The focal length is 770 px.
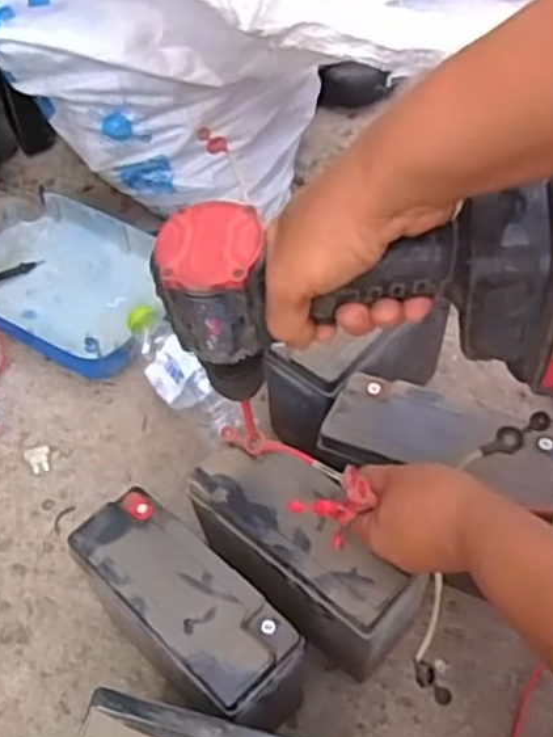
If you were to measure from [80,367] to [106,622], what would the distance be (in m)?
0.267

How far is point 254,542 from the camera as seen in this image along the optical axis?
557 mm

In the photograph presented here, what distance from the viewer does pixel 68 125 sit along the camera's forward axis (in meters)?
0.848

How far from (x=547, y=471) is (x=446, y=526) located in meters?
0.157

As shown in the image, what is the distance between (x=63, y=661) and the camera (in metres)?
0.654

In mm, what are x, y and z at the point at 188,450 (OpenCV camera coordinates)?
(-93, 87, 793)

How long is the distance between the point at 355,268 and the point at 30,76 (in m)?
0.548

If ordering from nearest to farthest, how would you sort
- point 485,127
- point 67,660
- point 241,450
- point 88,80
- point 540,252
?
point 485,127 < point 540,252 < point 241,450 < point 67,660 < point 88,80

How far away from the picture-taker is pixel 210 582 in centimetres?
52.1

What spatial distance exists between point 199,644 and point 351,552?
122mm

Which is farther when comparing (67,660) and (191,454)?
(191,454)

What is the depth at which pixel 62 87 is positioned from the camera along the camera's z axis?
0.793 m

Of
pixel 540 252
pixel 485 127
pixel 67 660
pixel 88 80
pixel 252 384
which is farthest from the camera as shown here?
pixel 88 80

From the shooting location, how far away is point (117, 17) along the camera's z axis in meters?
0.754

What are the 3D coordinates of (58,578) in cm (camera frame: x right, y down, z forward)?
(-20.9, 20.1, 70.0)

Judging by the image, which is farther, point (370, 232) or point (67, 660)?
point (67, 660)

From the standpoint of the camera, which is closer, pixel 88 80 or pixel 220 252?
pixel 220 252

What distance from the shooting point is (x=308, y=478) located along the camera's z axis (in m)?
0.570

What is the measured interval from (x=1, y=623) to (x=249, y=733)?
1.049 ft

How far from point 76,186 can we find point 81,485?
0.452 meters

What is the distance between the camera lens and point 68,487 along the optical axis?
76.0 centimetres

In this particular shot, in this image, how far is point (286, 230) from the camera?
1.275ft

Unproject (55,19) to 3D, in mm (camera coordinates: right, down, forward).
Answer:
(-209, -322, 752)
